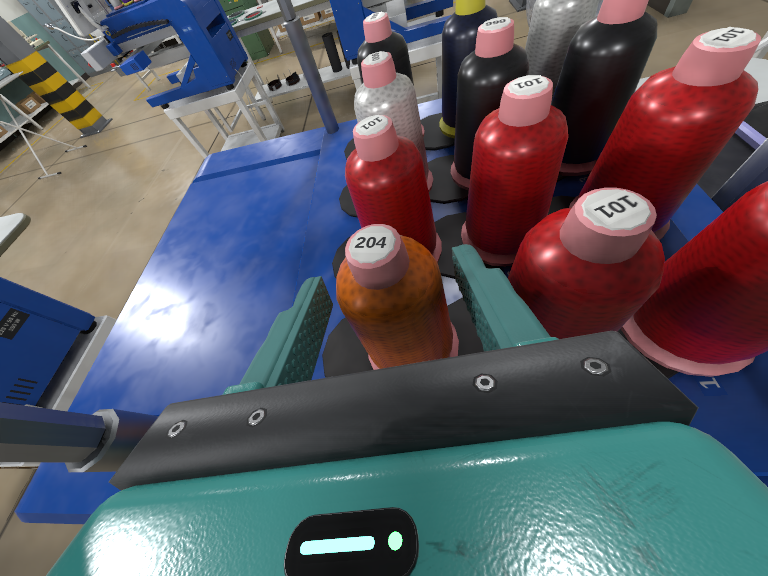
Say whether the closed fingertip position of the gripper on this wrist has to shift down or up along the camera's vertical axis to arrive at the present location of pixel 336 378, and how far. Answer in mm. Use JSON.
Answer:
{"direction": "down", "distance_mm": 27}

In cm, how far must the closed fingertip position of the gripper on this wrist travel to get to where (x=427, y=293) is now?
3.8

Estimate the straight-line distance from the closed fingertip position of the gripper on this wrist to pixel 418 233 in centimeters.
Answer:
6.3

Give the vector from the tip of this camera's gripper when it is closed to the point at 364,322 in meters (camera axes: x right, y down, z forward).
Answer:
(-0.011, 0.020, -0.031)

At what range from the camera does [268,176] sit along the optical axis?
0.404 metres

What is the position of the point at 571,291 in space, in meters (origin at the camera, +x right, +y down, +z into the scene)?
(0.070, 0.001, 0.105)

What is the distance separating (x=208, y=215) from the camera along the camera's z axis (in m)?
0.385

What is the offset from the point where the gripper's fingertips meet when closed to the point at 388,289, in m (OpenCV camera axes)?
(-0.001, 0.006, -0.037)

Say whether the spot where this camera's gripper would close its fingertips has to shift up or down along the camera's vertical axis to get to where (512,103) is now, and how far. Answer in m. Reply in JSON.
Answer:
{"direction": "up", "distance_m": 0.089}

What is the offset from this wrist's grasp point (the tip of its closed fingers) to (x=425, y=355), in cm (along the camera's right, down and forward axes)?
(2.0, 4.2, -0.1)

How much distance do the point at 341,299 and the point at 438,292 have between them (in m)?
0.043

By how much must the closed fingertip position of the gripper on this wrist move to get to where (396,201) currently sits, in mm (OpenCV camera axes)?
(5, -48, 21)

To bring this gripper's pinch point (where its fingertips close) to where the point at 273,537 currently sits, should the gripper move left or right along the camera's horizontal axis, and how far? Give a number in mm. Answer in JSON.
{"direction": "left", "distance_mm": 19}

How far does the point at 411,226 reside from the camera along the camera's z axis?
0.634 feet

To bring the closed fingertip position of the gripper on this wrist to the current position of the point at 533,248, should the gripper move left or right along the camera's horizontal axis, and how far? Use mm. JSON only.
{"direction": "right", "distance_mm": 59}

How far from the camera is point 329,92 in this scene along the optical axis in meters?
3.245

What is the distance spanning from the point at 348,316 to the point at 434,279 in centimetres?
4.2

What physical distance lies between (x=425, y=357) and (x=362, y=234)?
7.8 centimetres

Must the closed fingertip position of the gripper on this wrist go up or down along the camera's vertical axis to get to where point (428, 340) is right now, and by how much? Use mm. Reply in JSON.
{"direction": "down", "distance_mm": 32}

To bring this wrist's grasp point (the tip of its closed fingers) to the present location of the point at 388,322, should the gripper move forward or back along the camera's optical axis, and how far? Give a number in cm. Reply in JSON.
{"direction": "back", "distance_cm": 3.4}
